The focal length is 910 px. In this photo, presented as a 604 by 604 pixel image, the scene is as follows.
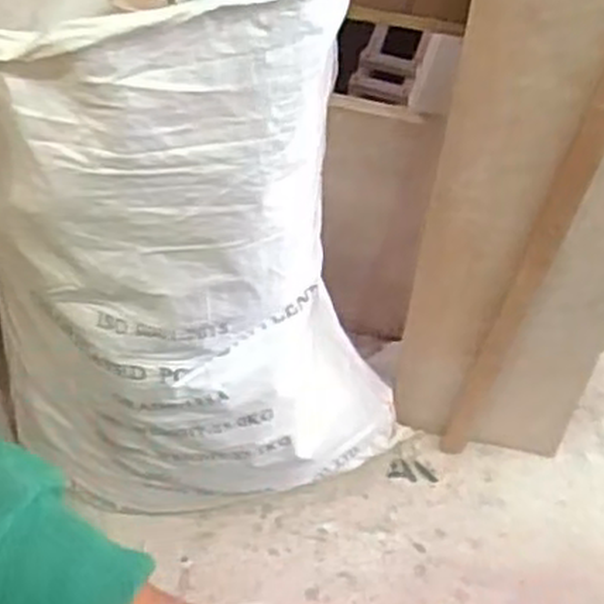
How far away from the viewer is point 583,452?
1289 millimetres

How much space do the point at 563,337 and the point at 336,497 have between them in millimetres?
394

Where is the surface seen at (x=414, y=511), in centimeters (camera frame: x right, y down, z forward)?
(15.4, 28.5, 126.1)

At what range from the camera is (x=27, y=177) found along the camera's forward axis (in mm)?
789

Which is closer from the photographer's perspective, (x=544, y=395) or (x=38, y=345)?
(x=38, y=345)

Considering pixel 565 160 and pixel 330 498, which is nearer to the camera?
pixel 565 160

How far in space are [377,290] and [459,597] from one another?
42.8 centimetres

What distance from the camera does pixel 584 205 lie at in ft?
3.071

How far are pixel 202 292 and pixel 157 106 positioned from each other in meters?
0.206

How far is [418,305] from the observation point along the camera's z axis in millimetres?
1109

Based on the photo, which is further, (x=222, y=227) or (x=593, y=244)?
(x=593, y=244)

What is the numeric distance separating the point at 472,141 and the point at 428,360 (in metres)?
0.346

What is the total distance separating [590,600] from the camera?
1211 millimetres

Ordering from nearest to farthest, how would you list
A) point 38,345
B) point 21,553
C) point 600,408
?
point 21,553 < point 38,345 < point 600,408

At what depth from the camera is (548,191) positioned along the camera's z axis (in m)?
0.936

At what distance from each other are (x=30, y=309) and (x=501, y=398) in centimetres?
60.4

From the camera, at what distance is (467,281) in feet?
3.423

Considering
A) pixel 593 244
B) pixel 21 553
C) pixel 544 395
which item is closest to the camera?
pixel 21 553

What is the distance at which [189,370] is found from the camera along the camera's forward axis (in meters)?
0.909

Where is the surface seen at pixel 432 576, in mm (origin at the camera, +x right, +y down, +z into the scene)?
(178, 372, 1260)

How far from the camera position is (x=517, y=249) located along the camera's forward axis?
98.8 cm

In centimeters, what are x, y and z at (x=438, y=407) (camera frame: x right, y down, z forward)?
(18.5, 14.2, 124.3)

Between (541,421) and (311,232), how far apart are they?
51.5cm
